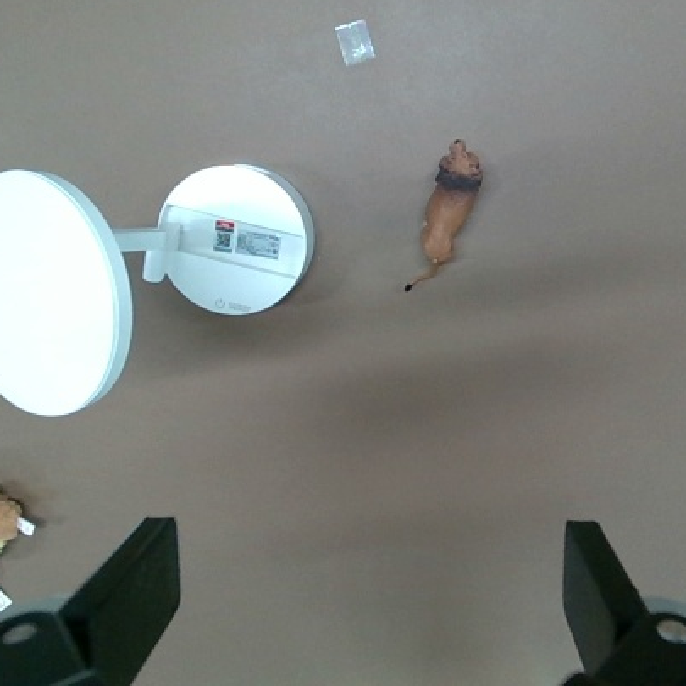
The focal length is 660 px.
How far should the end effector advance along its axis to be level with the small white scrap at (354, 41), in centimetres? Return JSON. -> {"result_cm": 36.1}
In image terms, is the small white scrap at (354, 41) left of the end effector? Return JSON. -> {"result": true}
